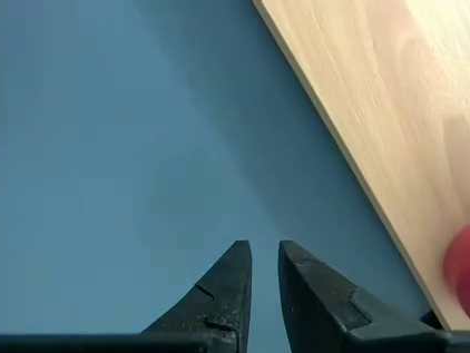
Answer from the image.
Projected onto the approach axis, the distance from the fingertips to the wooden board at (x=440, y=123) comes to 12.2cm.
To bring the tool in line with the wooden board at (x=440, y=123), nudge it right.
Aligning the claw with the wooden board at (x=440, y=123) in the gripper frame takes 11.0cm right and 2.4cm up.
